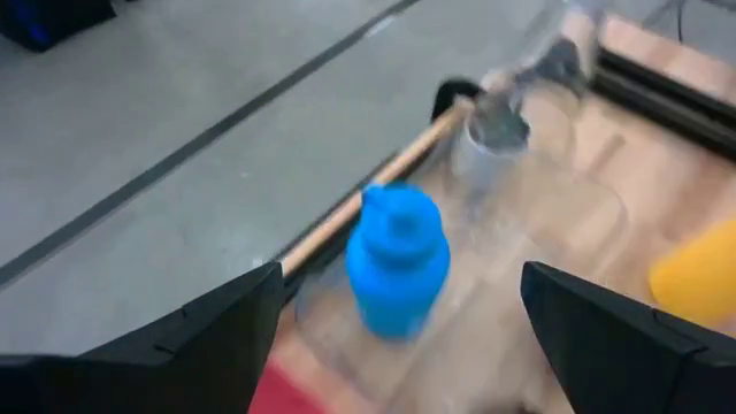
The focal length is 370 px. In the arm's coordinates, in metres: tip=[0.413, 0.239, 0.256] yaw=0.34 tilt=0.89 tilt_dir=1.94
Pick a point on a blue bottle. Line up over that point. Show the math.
Blue bottle: at (397, 259)
Going straight down, the gripper lands at: (393, 383)
Gap right in the picture ~ 0.001 m
Gap up in the picture ~ 0.046 m
Picture right, in the arm's axes = (cos(yaw), sin(yaw)) = (cos(0.34), sin(0.34)) = (0.943, 0.333)
Picture up, in the arm's axes = (-sin(yaw), cos(yaw)) = (-0.333, 0.943)
Move = gap right * picture right + gap up * picture up = 0.001 * (0.943, 0.333) + 0.046 * (-0.333, 0.943) = (-0.014, 0.044) m
Goal = tip + move = (0.413, 0.239) + (-0.014, 0.044) = (0.399, 0.283) m
Length of the move = sqrt((-0.014)**2 + 0.044**2) = 0.046 m
Lined up before the move (within 0.02 m)? 0.046 >= 0.02, so no
